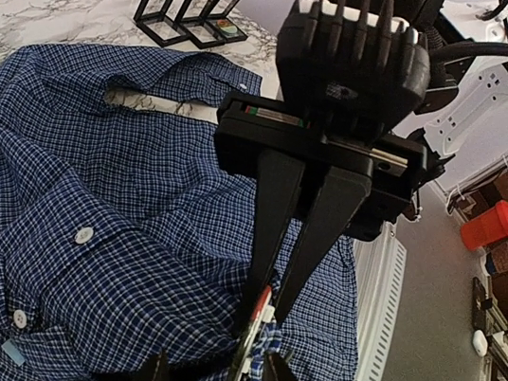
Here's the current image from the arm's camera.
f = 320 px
Ignoring sideways offset, the white button at (83, 235) is ahead of the fingertips along the tool axis by 8.7 centimetres.
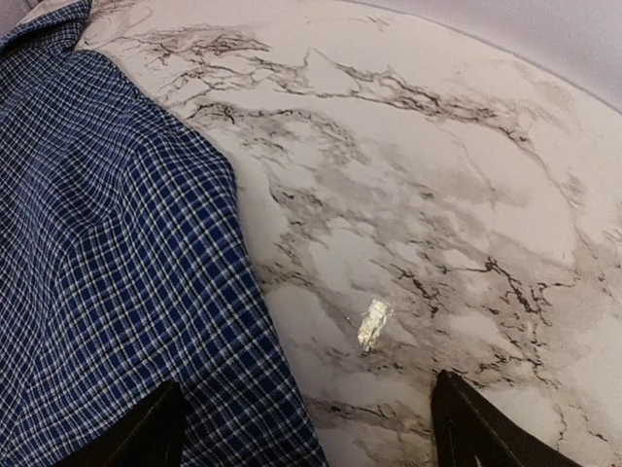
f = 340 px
Ignoring sideways offset, the brooch is ahead of the fingertips along the tool axis by 2.2 centimetres.
